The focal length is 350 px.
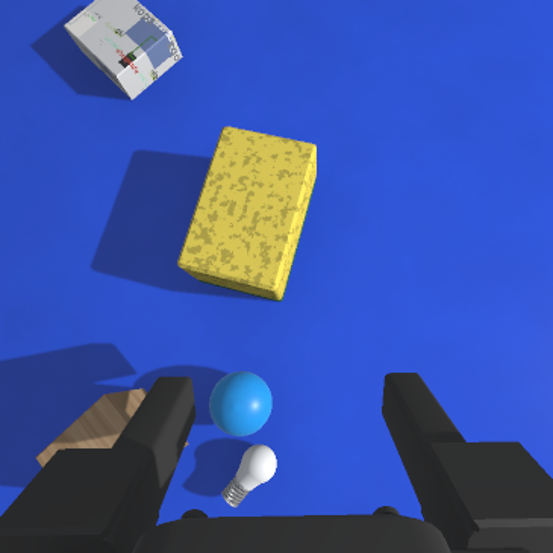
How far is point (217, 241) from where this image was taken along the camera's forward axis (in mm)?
198

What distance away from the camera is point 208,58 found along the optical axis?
27.7cm

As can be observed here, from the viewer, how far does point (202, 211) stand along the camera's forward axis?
0.20 meters

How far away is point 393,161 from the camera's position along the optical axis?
0.24 meters

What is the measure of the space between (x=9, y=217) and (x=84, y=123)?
86mm

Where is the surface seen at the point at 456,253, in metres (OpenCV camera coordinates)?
(0.116, -0.013, 0.221)

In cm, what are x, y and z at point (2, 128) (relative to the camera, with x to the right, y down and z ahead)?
(-20.5, -10.9, 28.0)

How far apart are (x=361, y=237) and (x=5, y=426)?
25.8cm

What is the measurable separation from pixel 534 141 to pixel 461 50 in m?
0.09

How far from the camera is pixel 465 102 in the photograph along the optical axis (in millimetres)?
247

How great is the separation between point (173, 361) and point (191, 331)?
22 mm

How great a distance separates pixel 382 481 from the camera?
19.3 cm

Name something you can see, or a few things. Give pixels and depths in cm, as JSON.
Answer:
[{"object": "ball", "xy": [240, 403], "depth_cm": 17.9}, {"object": "bulb", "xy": [250, 473], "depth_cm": 18.4}, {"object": "sponge", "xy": [250, 212], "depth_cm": 20.0}, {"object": "box", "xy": [124, 40], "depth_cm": 26.0}]

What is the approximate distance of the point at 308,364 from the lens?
0.701ft

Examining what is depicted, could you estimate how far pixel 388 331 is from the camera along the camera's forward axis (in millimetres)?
214
